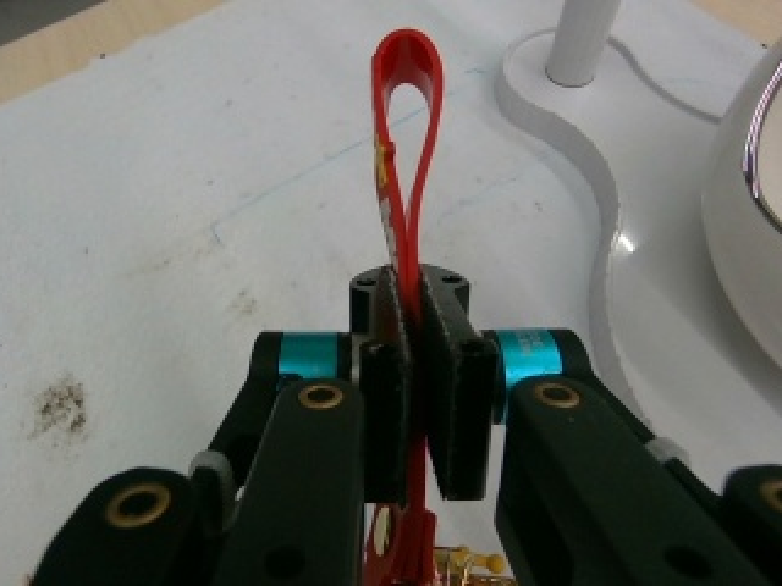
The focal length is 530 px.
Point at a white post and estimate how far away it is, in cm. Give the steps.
Pixel: (577, 54)
Edge pixels: (557, 31), (601, 46)
Span in pixels = sqrt((601 - 557)**2 + (46 - 31)**2) = 46 px
Actual span ~ 1.8 cm
Depth = focal length * actual span / span in pixels = 530 * 1.8 / 46 = 20.7 cm
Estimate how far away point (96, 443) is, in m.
0.179
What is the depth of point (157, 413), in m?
0.183
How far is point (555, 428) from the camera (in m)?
0.064
